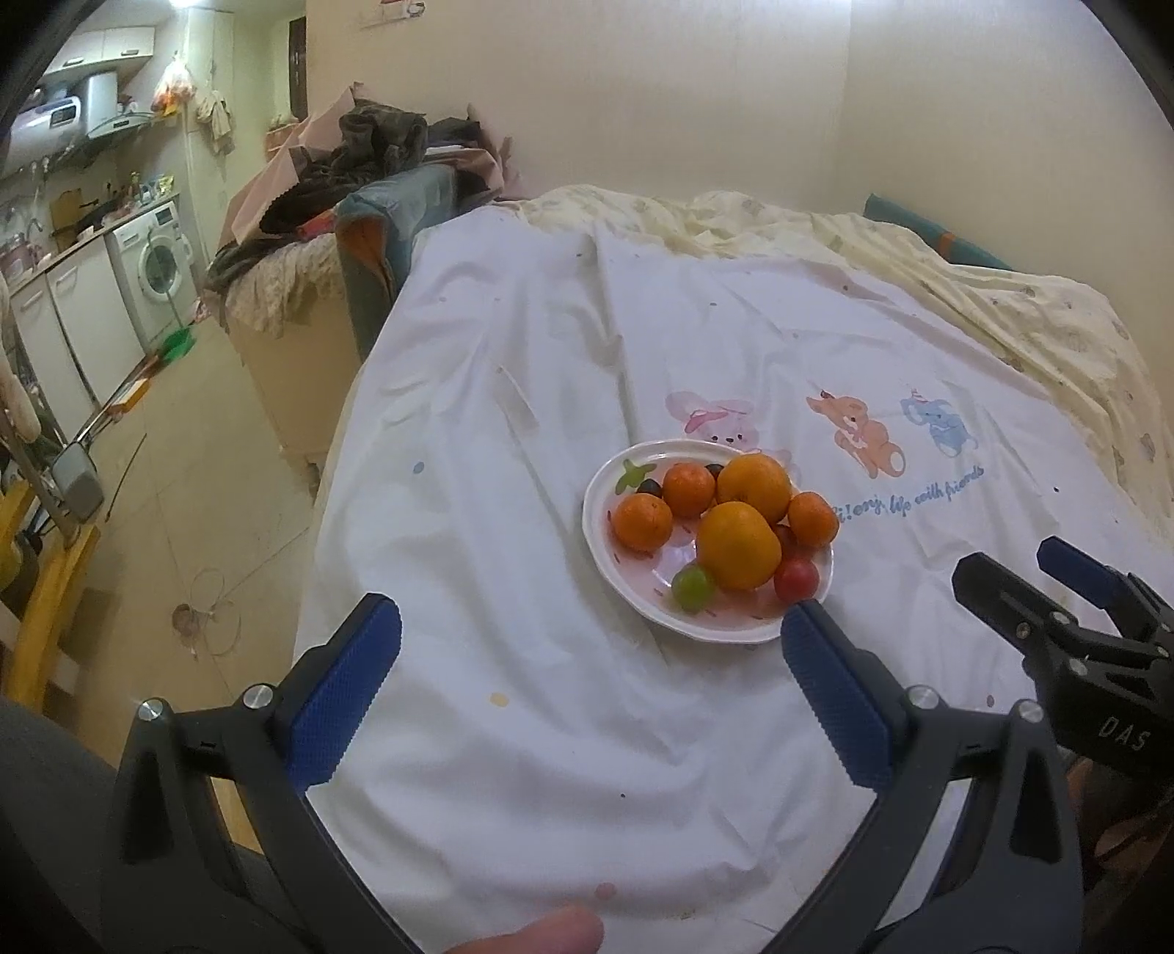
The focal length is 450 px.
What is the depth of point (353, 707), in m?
0.077
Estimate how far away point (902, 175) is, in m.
1.099
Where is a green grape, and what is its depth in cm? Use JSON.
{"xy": [690, 584], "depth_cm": 28.5}
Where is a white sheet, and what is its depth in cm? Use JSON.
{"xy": [654, 766], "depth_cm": 20.9}
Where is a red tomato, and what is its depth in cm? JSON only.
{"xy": [797, 577], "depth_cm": 27.8}
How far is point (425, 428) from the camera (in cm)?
35.0
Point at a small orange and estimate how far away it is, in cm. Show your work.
Position in the image: (642, 521)
Edge pixels: (621, 501), (664, 543)
Size in pixels = sqrt((664 - 621)^2 + (543 - 501)^2) = 60 px
Real size ≈ 4.3 cm
Distance from the camera = focal length * real size / size in pixels = 450 * 4.3 / 60 = 32.2 cm
